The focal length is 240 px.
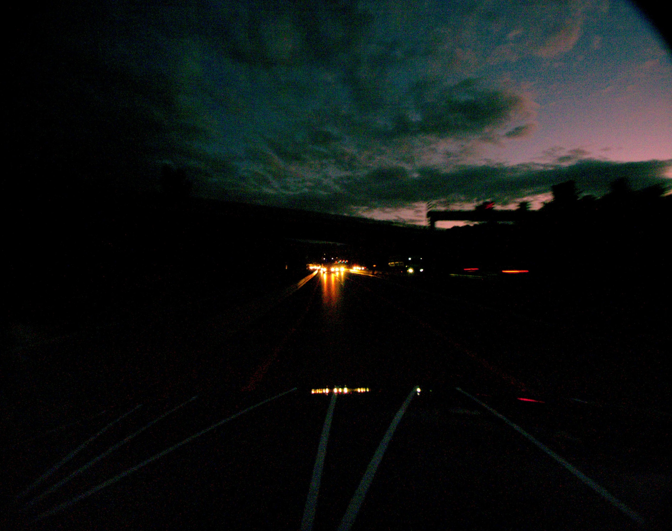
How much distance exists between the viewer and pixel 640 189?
29518 mm

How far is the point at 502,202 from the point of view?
2293cm

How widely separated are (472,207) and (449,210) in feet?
7.47

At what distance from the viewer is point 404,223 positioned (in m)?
37.5

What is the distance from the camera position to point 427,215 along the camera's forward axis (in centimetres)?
2409

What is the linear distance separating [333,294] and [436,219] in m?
15.6

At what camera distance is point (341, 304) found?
33.8 feet

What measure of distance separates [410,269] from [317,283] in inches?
1051

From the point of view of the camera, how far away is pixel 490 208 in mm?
23233

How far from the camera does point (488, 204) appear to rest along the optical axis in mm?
23286

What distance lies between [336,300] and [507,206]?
22.4m

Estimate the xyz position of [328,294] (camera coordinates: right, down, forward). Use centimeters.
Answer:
(-50, 150, 1348)

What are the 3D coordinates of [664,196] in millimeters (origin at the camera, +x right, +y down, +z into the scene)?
(39288, -8558, 28335)

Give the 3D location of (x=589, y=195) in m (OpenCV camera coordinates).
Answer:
(49.05, -14.15, 45.86)

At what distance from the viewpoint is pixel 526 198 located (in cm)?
2326

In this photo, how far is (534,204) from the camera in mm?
23541
